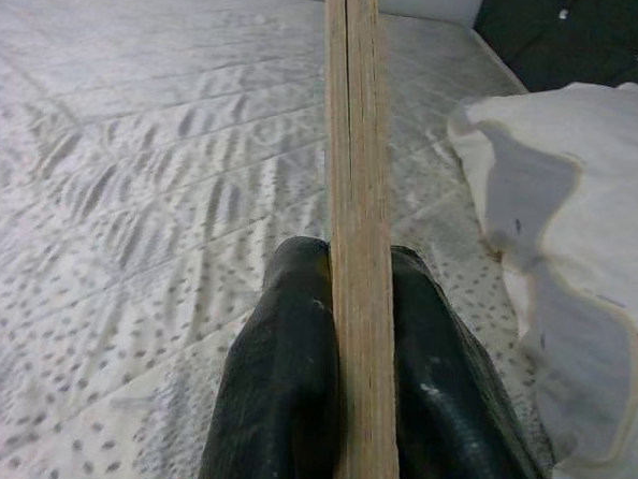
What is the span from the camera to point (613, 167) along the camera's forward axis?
1.480ft

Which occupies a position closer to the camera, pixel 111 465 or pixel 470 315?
pixel 111 465

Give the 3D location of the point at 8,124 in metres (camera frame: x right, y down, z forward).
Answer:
(-0.411, -0.153, 0.571)

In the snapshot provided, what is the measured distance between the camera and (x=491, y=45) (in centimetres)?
116.2

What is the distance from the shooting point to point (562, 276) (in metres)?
0.41

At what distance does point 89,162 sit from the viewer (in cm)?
53.9

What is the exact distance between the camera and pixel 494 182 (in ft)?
1.84

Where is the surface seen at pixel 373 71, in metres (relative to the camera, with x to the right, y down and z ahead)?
(0.010, -0.031, 0.080)

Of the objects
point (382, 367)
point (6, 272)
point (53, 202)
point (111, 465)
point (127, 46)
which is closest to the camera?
point (382, 367)

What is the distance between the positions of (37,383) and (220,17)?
908 millimetres

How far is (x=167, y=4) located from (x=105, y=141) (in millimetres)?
595

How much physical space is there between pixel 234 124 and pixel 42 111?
26.6 cm

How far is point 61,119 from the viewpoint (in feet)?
1.96

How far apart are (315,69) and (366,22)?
846 millimetres

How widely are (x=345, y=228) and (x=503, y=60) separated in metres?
1.21

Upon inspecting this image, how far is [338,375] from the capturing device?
2.44 inches

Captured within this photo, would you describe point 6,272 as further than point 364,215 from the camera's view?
Yes

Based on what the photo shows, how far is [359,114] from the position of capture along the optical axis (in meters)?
0.08

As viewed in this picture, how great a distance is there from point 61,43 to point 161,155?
1.307 feet

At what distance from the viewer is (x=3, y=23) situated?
2.598 feet

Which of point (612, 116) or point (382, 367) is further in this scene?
point (612, 116)

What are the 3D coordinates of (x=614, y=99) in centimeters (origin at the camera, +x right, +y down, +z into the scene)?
(38.0, -18.0, 55.9)

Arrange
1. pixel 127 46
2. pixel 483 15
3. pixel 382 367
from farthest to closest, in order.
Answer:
pixel 483 15 → pixel 127 46 → pixel 382 367
